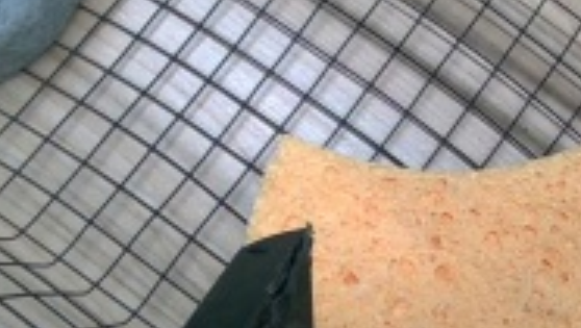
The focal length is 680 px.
- For this photo, is the surface at (345, 173) or the surface at (501, 4) closer to the camera?
- Should be the surface at (345, 173).
- Is the surface at (82, 182) further away from the camera than the orange sponge seen at (470, 292)? Reply YES or NO.
- YES.
- Can you tell if the surface at (260, 101) is more than 85mm away from the camera? Reply YES or NO.
- YES.
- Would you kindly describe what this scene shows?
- A pale orange, porous sponge with a curved edge lies over a black wire grid, with a light grey surface visible beneath. A dark finger tip reaches in from the bottom edge, overlapping the sponge. Part of a blue-grey object shows in the top left corner.
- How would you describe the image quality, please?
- Low resolution and slightly blurry.
- Tell me the distance between the camera and the surface at (323, 107).
- Its depth is about 198mm.
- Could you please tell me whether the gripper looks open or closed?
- I can't tell for certain, because only one dark finger tip is in view.
